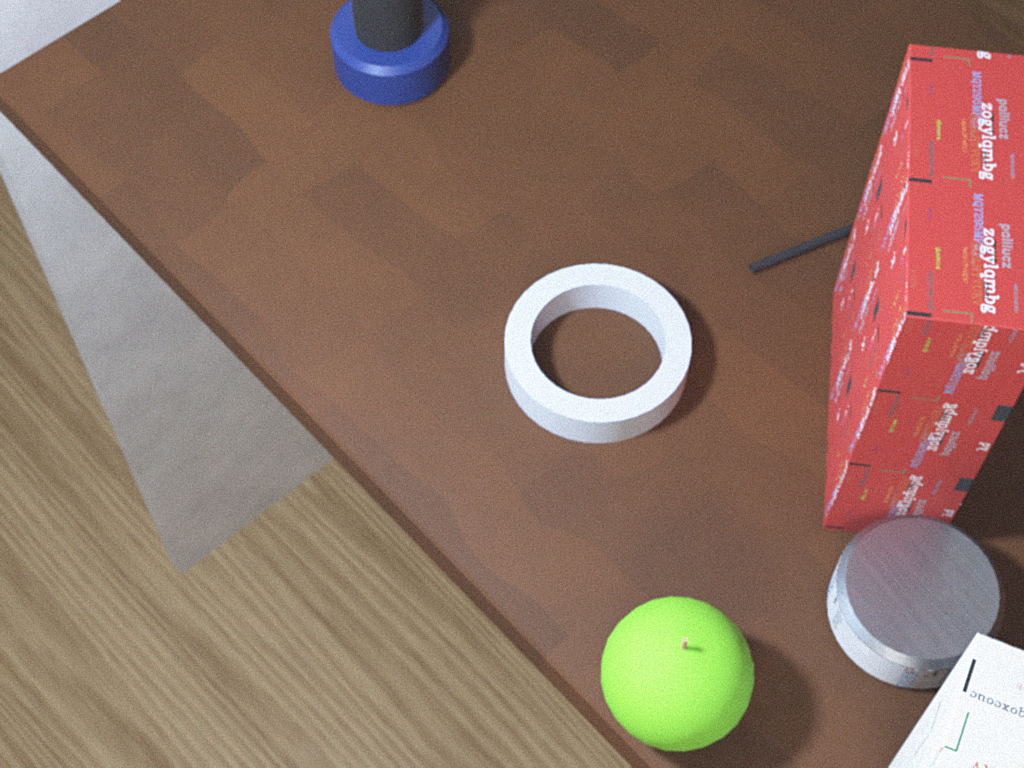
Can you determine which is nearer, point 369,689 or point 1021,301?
point 1021,301

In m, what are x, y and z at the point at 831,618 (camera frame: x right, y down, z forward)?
(0.165, 0.121, 0.831)

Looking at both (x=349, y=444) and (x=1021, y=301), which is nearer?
(x=1021, y=301)

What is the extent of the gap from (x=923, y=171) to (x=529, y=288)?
10.36 inches

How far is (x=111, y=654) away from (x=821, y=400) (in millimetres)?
961

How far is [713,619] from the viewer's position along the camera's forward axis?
0.774 m

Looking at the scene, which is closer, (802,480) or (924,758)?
(924,758)

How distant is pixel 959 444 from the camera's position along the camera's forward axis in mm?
772

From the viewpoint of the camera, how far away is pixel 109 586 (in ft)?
5.469

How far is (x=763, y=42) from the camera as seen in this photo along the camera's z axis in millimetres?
1044

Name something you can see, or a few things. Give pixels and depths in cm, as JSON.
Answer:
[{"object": "box", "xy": [930, 294], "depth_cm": 69.2}, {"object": "can", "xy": [913, 599], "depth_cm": 80.9}]

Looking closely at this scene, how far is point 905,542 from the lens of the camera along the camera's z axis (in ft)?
2.707

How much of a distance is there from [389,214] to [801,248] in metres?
0.247

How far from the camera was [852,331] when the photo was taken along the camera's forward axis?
0.844m

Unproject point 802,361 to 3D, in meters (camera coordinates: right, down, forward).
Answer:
(0.166, -0.013, 0.921)

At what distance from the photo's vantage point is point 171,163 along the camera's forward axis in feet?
3.260

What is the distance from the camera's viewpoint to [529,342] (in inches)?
35.40

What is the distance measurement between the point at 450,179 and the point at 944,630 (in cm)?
40.0
